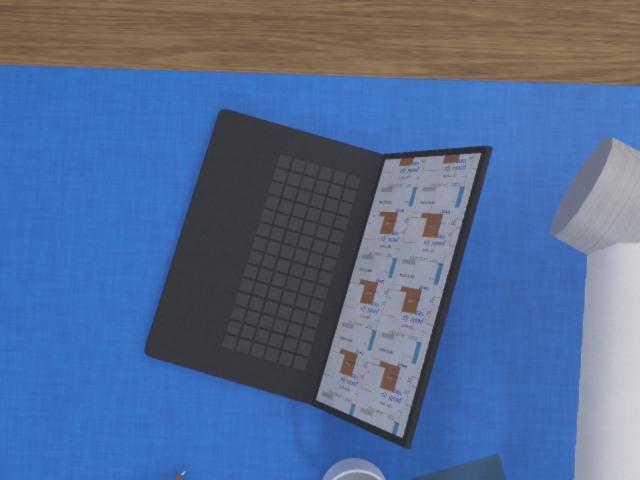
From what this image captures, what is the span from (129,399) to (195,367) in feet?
0.317

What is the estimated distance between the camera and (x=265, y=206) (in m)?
1.090

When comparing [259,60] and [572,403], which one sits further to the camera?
[259,60]

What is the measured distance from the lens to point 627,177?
0.737m

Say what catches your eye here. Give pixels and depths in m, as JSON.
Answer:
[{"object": "laptop", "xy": [319, 269], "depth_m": 1.082}]

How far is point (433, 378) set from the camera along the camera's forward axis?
107.9 centimetres

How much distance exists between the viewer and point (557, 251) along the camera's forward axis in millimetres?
1099

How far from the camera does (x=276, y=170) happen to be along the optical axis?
1096 mm

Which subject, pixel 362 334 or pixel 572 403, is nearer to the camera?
pixel 362 334

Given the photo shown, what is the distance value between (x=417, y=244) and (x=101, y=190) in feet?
1.420

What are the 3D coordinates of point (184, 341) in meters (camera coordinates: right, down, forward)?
(-0.175, 0.131, 1.071)

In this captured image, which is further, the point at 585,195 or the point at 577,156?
the point at 577,156

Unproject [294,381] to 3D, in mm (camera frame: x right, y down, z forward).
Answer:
(-33, 182, 1066)

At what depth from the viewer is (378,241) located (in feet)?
3.428

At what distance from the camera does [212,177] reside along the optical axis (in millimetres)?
1095

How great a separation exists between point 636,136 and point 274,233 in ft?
1.654

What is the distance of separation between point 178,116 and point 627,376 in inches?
26.35

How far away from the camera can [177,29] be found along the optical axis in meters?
1.921
